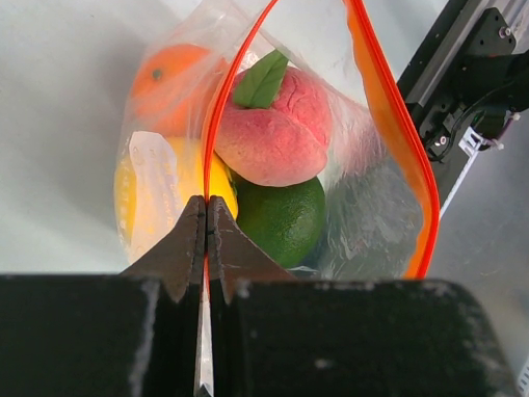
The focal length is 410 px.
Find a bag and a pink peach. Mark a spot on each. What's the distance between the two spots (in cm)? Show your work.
Bag: pixel (268, 100), depth ≈ 24.6 cm
Pink peach: pixel (275, 144), depth ≈ 24.3 cm
Offset in the image plane ≈ 2.7 cm
Depth offset = 24.6 - 24.3 = 0.3 cm
Straight-line distance = √(offset in the image plane² + depth offset²) = √(2.7² + 0.3²) = 2.7 cm
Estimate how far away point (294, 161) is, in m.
0.25
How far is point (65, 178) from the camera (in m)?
0.32
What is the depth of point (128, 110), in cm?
31.3
